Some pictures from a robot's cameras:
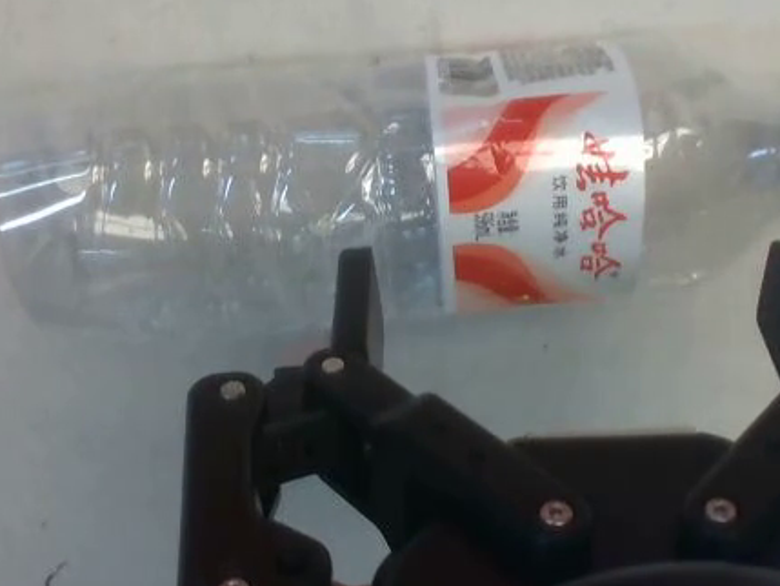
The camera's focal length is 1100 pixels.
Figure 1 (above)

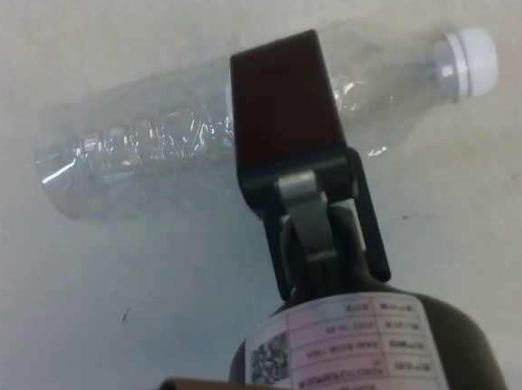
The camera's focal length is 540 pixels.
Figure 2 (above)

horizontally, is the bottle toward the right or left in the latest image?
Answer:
left
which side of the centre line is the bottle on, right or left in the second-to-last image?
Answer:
right
